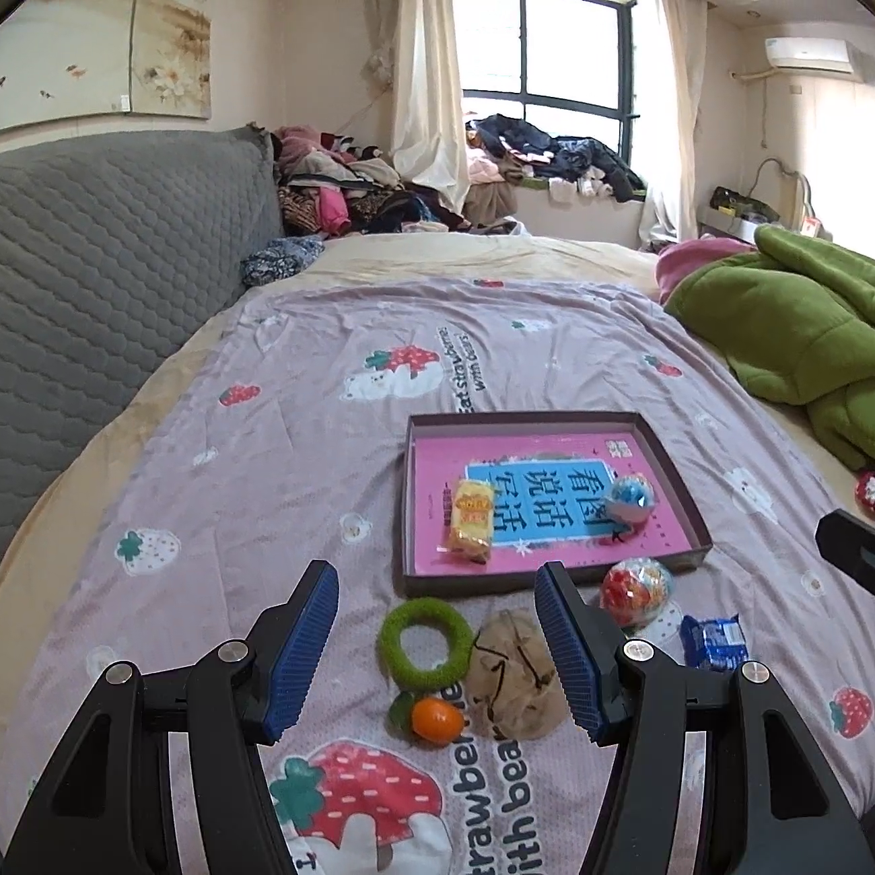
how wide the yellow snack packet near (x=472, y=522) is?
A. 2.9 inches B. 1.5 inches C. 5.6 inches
B
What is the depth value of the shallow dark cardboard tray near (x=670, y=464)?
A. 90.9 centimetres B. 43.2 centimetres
B
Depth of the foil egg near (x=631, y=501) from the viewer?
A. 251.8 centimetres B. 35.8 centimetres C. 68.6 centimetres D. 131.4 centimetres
B
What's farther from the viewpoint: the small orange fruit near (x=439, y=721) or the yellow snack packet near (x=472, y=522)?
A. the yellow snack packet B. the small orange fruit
A
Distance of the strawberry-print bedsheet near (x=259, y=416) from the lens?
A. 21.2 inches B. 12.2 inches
A
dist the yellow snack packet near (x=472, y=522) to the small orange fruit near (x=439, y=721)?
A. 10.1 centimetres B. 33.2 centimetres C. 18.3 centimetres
C
